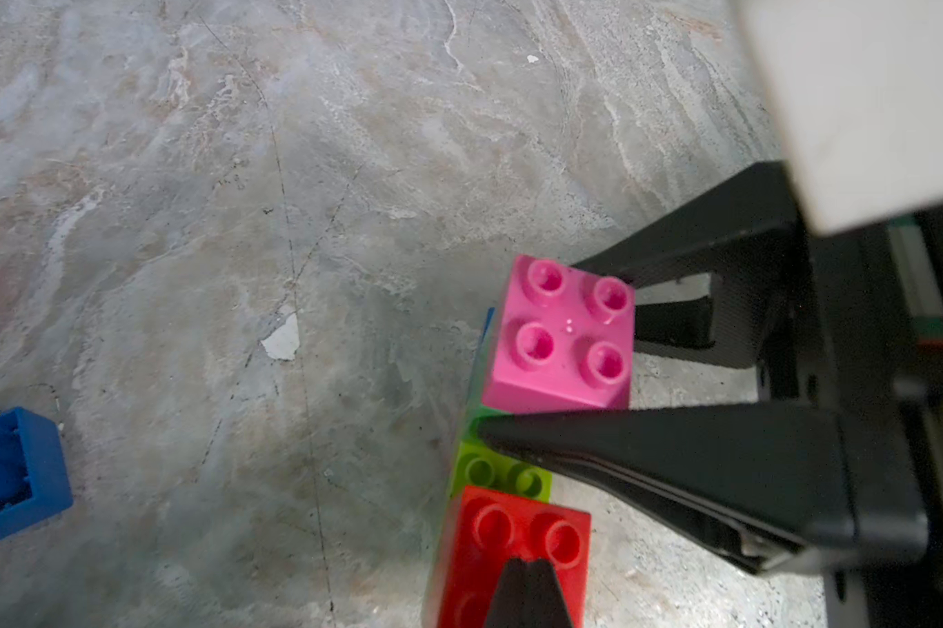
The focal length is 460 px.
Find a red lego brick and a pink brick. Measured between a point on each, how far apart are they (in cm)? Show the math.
Red lego brick: at (497, 527), depth ≈ 11.2 cm
Pink brick: at (561, 351), depth ≈ 10.8 cm
Difference in the image plane ≈ 4.3 cm
Depth difference = 11.2 - 10.8 = 0.4 cm
Total distance = sqrt(difference in the image plane^2 + depth difference^2) = sqrt(4.3^2 + 0.4^2) = 4.3 cm
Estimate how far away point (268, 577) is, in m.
0.169
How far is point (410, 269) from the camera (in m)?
0.236
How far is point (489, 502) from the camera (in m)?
0.113
